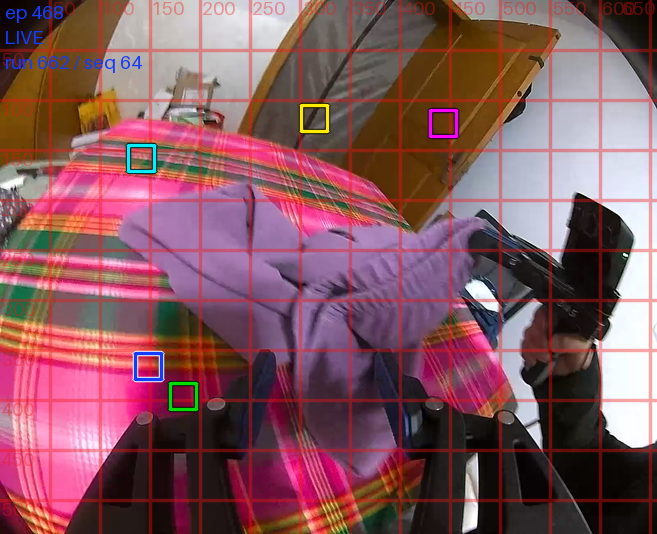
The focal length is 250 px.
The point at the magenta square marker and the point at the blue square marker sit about 132 centimetres from each other.
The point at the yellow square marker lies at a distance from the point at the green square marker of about 183 centimetres.
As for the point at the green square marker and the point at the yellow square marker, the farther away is the point at the yellow square marker.
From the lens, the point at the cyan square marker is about 29 centimetres away.
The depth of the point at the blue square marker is 15 centimetres.
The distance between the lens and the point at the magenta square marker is 91 centimetres.
